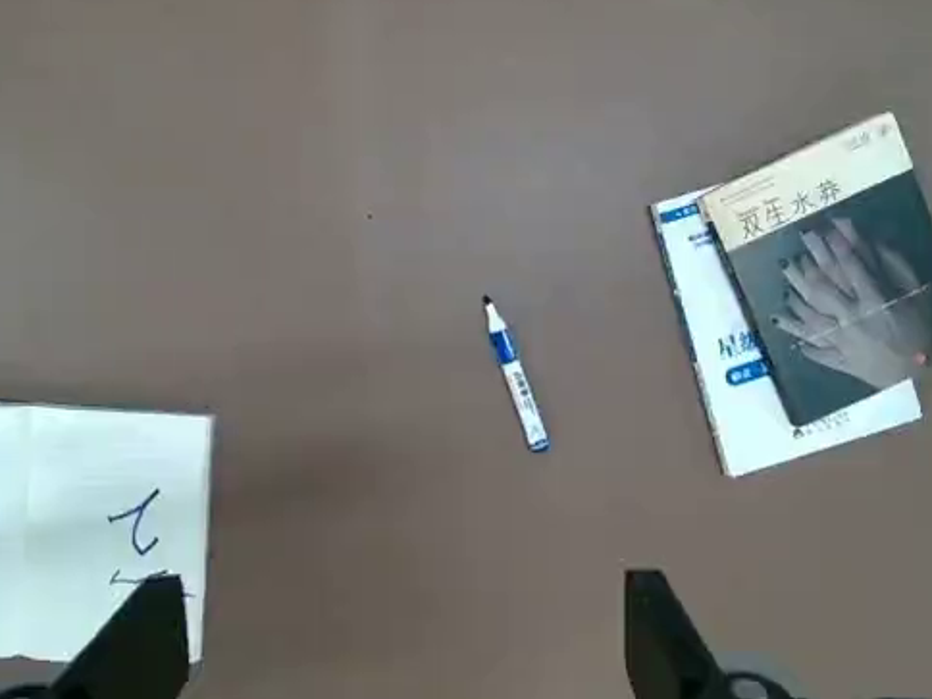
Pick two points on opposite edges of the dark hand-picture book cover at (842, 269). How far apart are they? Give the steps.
True size ≈ 20.8 cm
Endpoints: (794, 153), (890, 384)
Apparent size = √((890 - 794)² + (384 - 153)²) = 250 px
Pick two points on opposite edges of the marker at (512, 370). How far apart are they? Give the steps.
True size ≈ 13.8 cm
Endpoints: (486, 295), (541, 451)
Apparent size = √((541 - 486)² + (451 - 295)²) = 165 px
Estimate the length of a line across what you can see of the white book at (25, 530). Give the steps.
True size ≈ 20.8 cm
Endpoints: (20, 654), (32, 404)
Apparent size = √((32 - 20)² + (654 - 404)²) = 250 px
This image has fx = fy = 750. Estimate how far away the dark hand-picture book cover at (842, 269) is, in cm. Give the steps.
Depth = focal length · true size / apparent size = 750 · 20.8 / 250 = 62.4 cm
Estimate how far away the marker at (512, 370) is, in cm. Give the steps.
Depth = focal length · true size / apparent size = 750 · 13.8 / 165 = 62.7 cm
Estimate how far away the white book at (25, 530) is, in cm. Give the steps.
Depth = focal length · true size / apparent size = 750 · 20.8 / 250 = 62.4 cm
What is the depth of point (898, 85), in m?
0.620
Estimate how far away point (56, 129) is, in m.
0.598
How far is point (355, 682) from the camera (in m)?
0.634
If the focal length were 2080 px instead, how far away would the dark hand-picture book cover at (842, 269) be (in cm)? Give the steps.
Depth = focal length · true size / apparent size = 2080 · 20.8 / 250 = 173.1 cm
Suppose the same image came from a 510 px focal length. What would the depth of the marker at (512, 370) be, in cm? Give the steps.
Depth = focal length · true size / apparent size = 510 · 13.8 / 165 = 42.7 cm
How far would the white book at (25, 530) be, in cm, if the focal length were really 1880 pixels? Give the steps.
Depth = focal length · true size / apparent size = 1880 · 20.8 / 250 = 156.4 cm
